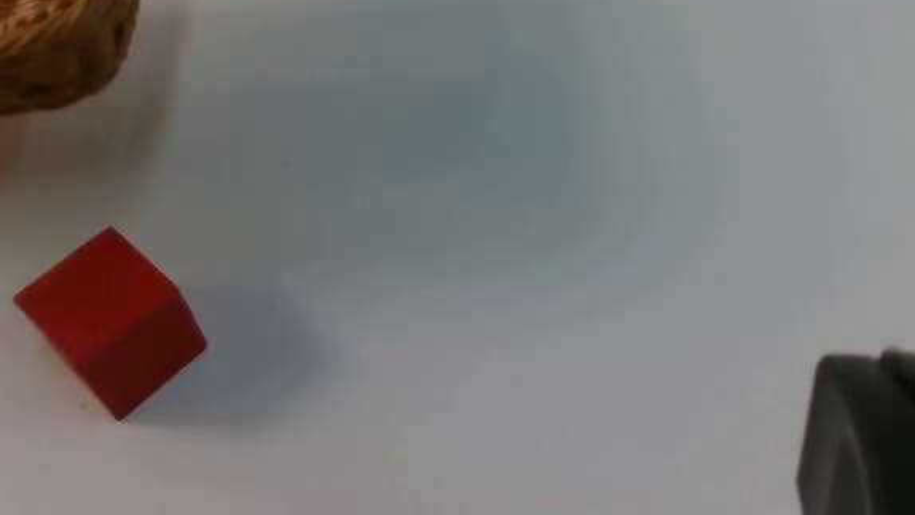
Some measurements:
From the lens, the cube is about 39.2 centimetres away.
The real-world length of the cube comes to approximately 6.8 centimetres.
